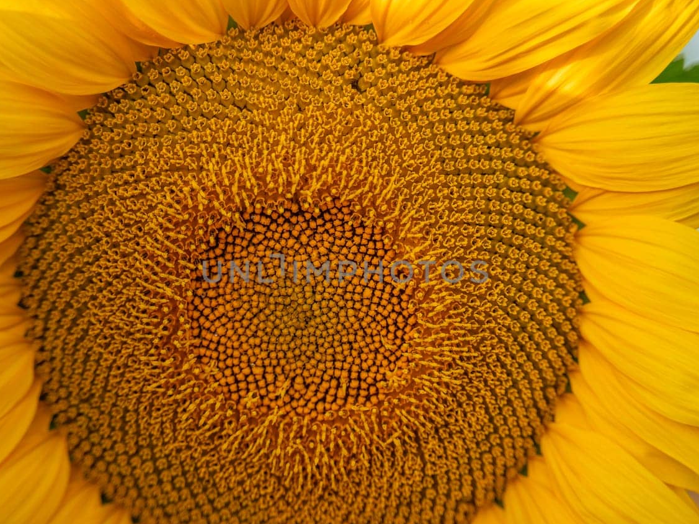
Question: If I drew a straight line from the sunflower center disc at column 302, row 297 to the spot at pixel column 532, row 145, how long would it be, in cm?
Answer: about 7.5 cm

Question: Depth to the sunflower center disc, please. I need it in cm.
Answer: about 30.0 cm

Question: Along the viewing direction, how far away is the yellow petal at column 665, row 134, in cm?
Answer: about 28.3 cm

Question: Estimate the distance between the camera and the spot at pixel column 425, row 322. I need it in cm.
Answer: about 29.7 cm

Question: Given 50 cm, is the spot at pixel column 532, row 145 nearer the camera than that?
Answer: yes

Question: Is the spot at pixel column 662, row 291 more than 20 cm from where the picture was taken?
Answer: yes

